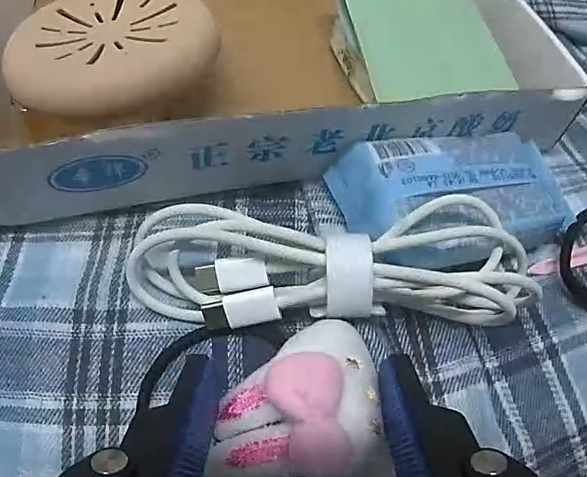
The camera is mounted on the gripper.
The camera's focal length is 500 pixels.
depth of point <426, 130>
Measure in cm.
Approx. 16.8 cm
depth of point <514, 6>
Measure in cm.
Approx. 20.9 cm
depth of point <569, 107>
Measure in cm.
Approx. 17.9 cm
depth of point <268, 253>
Measure in cm.
Approx. 13.7 cm
depth of point <473, 76>
Measure in cm.
Approx. 18.8 cm
depth of point <162, 437>
Measure in cm.
Approx. 8.6 cm
what is distance of point <580, 125> to the camera
Measure in cm.
Approx. 22.4 cm
